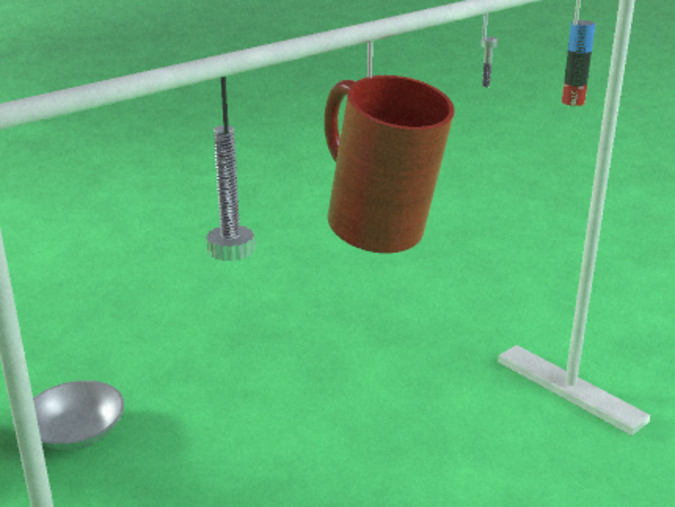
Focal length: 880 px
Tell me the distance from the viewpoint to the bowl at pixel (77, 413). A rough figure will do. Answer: It's roughly 862mm from the lens.
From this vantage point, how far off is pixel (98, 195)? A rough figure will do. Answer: It's roughly 1328mm from the lens.
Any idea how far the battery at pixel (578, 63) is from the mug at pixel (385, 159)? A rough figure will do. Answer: It's about 253mm.
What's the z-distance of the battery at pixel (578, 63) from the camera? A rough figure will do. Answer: 689mm.
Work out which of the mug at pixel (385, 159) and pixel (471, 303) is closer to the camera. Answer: The mug at pixel (385, 159) sits closer.
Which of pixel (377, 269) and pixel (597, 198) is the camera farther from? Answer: It's pixel (377, 269).
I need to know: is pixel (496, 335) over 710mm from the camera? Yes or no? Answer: Yes.
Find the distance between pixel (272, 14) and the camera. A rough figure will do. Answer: 2377mm.
